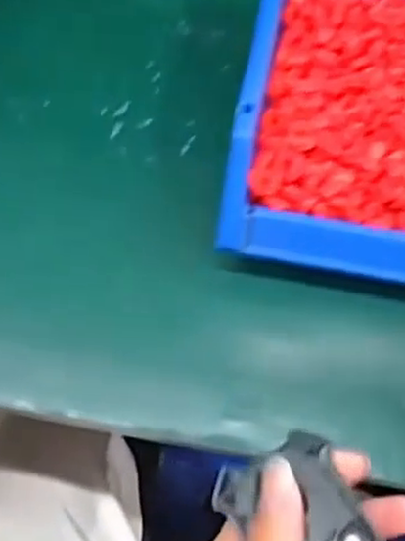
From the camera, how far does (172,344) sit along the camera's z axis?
396 mm

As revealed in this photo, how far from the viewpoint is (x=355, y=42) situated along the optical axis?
384 millimetres

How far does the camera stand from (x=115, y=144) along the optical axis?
43.3 cm

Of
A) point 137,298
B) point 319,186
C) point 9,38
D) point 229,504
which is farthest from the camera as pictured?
point 9,38

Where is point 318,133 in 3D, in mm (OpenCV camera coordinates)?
(61, -73, 370)

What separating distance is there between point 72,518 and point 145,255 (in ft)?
0.768

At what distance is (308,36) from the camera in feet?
1.279

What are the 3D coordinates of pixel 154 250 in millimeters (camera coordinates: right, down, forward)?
(-29, -12, 416)

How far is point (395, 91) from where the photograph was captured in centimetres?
37.9

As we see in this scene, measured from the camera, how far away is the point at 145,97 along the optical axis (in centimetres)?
44.6

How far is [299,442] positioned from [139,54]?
27.5 centimetres

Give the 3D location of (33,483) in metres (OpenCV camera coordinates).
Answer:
(-0.130, 0.163, 0.535)

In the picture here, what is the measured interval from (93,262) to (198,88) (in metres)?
0.133

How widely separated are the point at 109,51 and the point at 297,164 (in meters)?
0.174

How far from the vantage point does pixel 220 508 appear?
0.985 feet

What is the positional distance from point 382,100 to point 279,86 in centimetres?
5.5

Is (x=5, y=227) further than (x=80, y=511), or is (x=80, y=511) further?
(x=80, y=511)

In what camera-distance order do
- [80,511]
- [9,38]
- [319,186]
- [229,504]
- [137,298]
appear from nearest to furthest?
[229,504], [319,186], [137,298], [9,38], [80,511]

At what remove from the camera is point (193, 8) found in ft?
1.534

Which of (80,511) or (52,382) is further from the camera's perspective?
(80,511)

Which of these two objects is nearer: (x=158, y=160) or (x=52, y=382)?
(x=52, y=382)

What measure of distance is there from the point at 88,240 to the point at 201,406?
0.398ft

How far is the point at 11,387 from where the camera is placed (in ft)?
1.237
